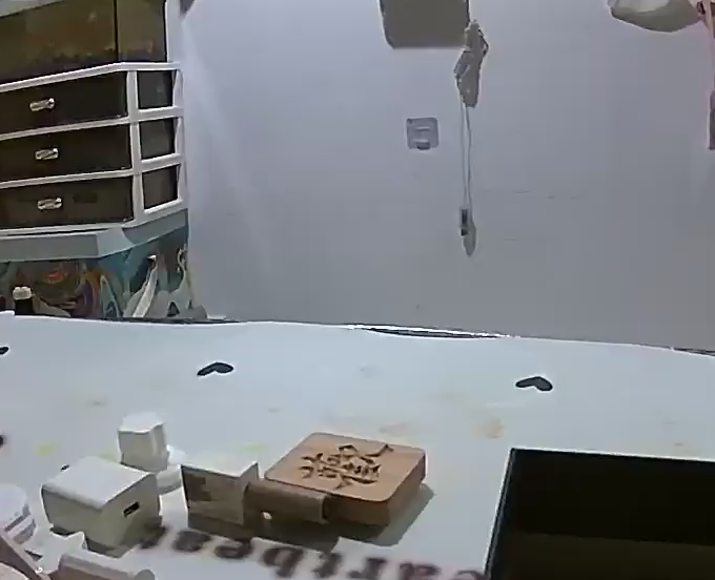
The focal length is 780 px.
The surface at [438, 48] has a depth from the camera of 1322 mm.
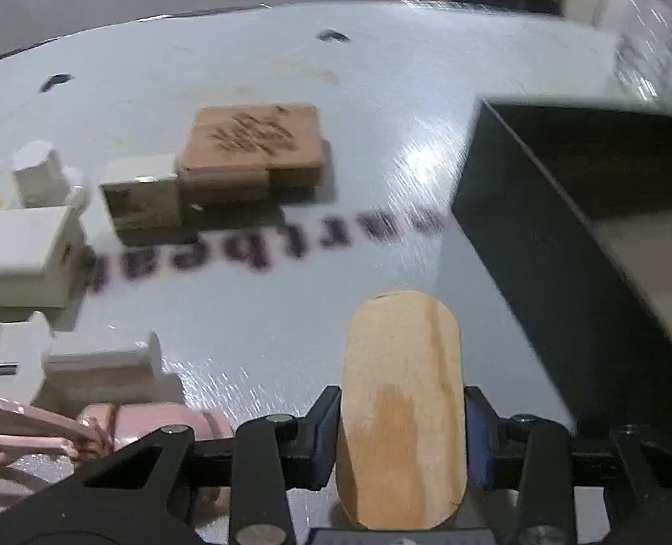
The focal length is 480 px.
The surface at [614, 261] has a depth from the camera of 140 mm.
